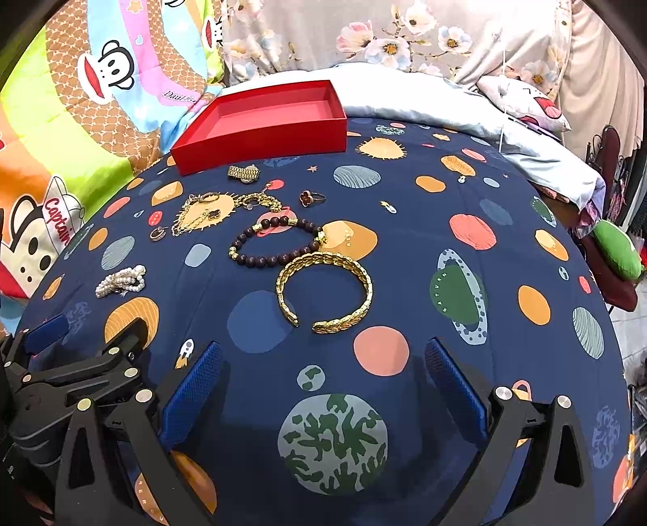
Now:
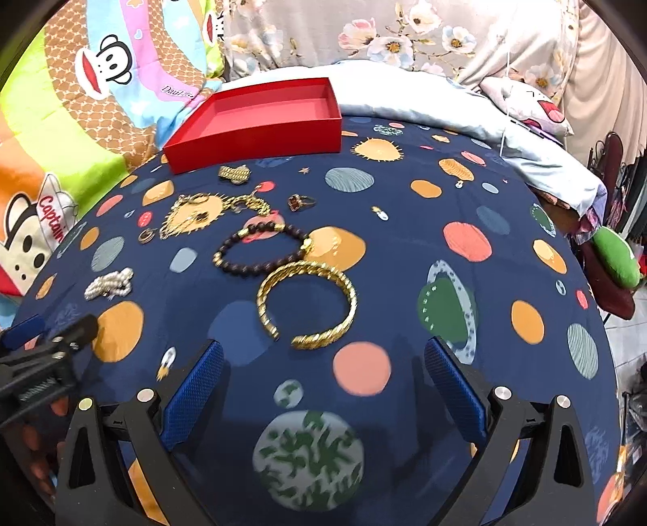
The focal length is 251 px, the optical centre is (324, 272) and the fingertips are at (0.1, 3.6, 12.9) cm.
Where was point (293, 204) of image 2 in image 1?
[304, 199]
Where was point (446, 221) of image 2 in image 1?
[452, 213]
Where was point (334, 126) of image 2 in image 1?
[339, 126]
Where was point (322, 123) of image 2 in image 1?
[327, 123]
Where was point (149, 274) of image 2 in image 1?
[162, 270]
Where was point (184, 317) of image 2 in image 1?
[201, 309]
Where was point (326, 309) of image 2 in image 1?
[343, 295]
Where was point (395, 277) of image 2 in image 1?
[407, 265]
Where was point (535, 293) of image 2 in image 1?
[540, 279]
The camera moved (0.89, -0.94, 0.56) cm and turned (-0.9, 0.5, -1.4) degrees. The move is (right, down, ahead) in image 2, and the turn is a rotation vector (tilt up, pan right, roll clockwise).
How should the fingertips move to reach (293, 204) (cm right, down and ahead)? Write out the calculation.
Same point in image 1: (304, 199)
Lens distortion: small
With the camera's turn undone = (304, 199) rotated by (0.9, -0.5, 1.4) degrees = (304, 194)
Parallax in x = 304 - 293 = 11 px
Pixels from centre = 304 - 324 = -20 px
Depth = (focal length * move right - pixels from centre * move ahead) / parallax = (251 * 0.89 - (-20) * 0.56) / 11 = (223.39 - (-11.2)) / 11 = 234.59 / 11 = 21.3 cm
Right of the camera: about -2.8 cm
Down from the camera: about -6.0 cm
Offset = (right, down, depth) - fingertips = (-2.8, -6.0, 21.3) - (0.1, 3.6, 12.9) = (-2.9, -9.6, 8.4) cm
Would the fingertips close on that exact spot? no
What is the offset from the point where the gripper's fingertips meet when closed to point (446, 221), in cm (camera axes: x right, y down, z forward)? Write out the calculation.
Same point in image 1: (452, 213)
Lens distortion: too large to triangulate
Depth by eye: about 20.3 cm
Right of the camera: about 10.9 cm
Down from the camera: about -4.6 cm
Offset = (right, down, depth) - fingertips = (10.9, -4.6, 20.3) - (0.1, 3.6, 12.9) = (10.8, -8.2, 7.4) cm
Would the fingertips close on that exact spot? no
